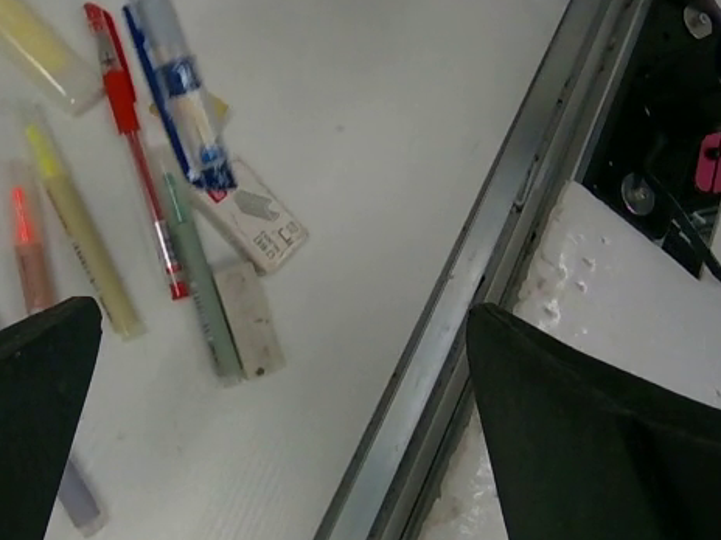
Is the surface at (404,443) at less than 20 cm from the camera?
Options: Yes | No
No
